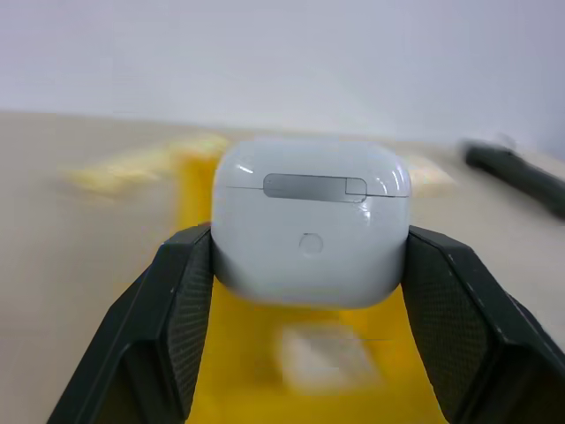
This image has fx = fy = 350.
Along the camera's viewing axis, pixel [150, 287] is 64 mm out.
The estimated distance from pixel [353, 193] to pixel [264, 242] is 25 mm.
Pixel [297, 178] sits 86 mm from the camera.
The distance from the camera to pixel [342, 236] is 86 mm.
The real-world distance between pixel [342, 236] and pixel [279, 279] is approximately 19 mm.
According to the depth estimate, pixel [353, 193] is 86 mm from the camera.
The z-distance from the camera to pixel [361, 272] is 87 mm.
